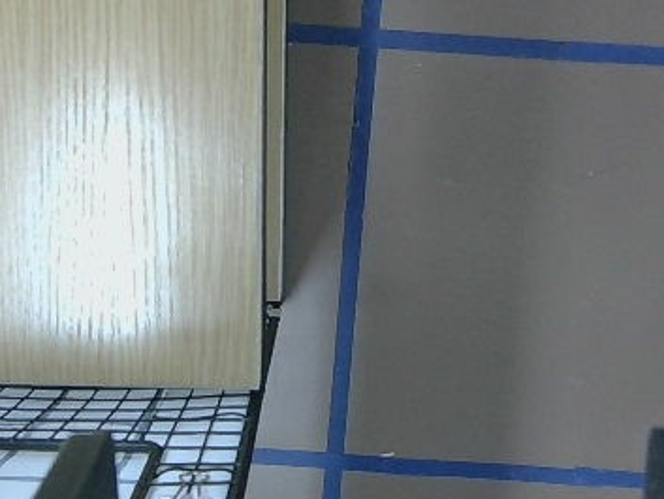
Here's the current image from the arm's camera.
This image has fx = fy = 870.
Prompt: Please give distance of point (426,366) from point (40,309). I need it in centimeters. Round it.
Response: 21

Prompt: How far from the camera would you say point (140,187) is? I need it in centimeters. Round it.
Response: 41

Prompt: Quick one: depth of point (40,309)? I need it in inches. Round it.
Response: 17

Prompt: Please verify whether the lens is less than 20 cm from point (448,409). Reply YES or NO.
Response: NO.

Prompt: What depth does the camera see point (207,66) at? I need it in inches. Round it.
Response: 16

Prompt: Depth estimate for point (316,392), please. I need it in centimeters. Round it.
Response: 49

